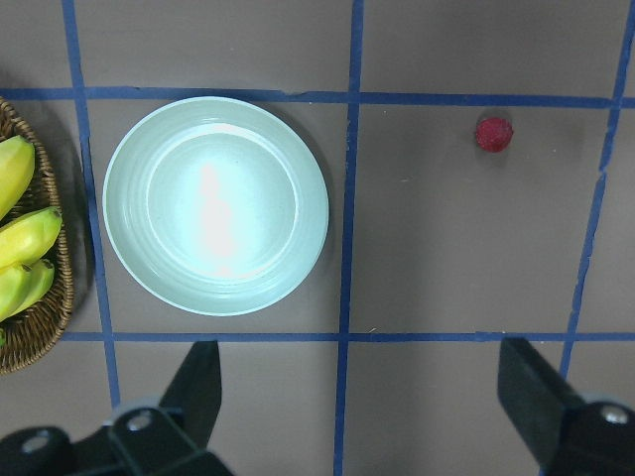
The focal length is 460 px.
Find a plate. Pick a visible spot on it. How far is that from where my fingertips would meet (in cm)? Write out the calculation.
Where the fingertips would meet: pixel (358, 349), depth ≈ 15.9 cm
Plate: pixel (214, 200), depth ≈ 42.2 cm
Forward = object depth − fingertip depth = 42.2 − 15.9 = 26.3 cm
Right of the fingertips ≈ -11.2 cm
Down from the fingertips ≈ -7.1 cm
Total distance = √(forward² + right² + down²) = √(26.3² + (-11.2)² + (-7.1)²) = 29.5 cm
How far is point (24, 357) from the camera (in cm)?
43.1
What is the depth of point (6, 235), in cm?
36.6
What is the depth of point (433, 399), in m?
0.500
